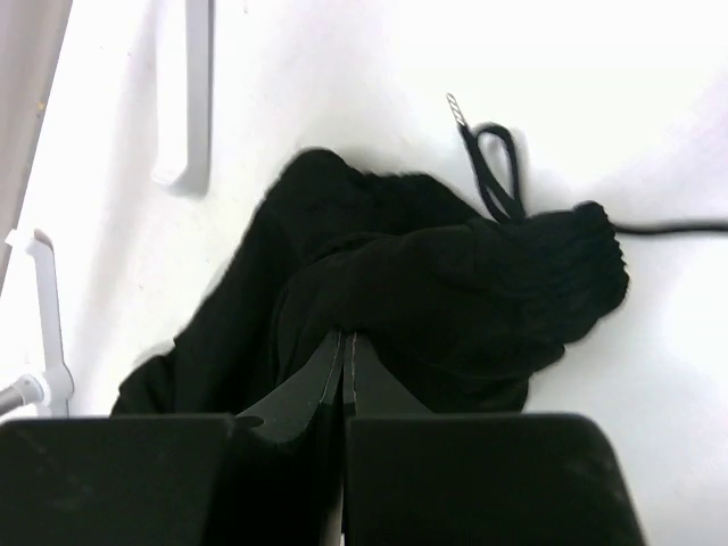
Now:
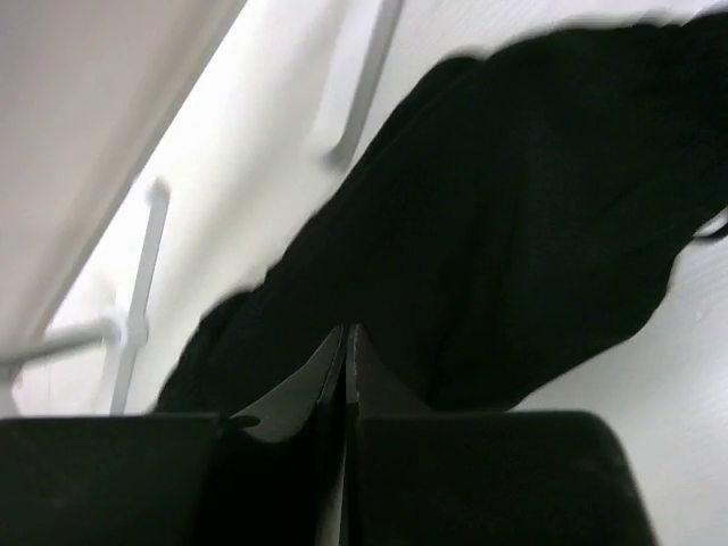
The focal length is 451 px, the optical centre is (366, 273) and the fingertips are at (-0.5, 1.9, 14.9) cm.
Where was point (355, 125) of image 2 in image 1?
[197, 155]
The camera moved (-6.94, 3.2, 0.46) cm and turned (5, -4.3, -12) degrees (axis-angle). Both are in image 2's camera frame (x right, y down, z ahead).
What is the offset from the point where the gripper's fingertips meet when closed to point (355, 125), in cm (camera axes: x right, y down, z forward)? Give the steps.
Match in image 1: (197, 155)
Lens distortion: small
Without the rotation = (197, 155) rotated by (-5, 4.3, 12) degrees = (260, 171)
Disparity in x = 260 - 355 = -95 px
Pixels from centre = 260 - 366 = -106 px
Depth = (focal length × move right - pixels from centre × move ahead) / disparity = (451 × (-6.94) - (-106) × 0.46) / (-95) = (-3129.94 - (-48.76)) / (-95) = -3081.18 / (-95) = 32.4 cm
Right of the camera = (x - centre x) × depth / focal length = (355 - 366) × 32.4 / 451 = -0.8 cm
Down from the camera = (y - centre y) × depth / focal length = (125 - 273) × 32.4 / 451 = -10.6 cm
Offset = (right, down, depth) - fingertips = (-0.8, -10.6, 32.4) - (-0.5, 1.9, 14.9) = (-0.3, -12.5, 17.5) cm
Is that point where the fingertips would close? no
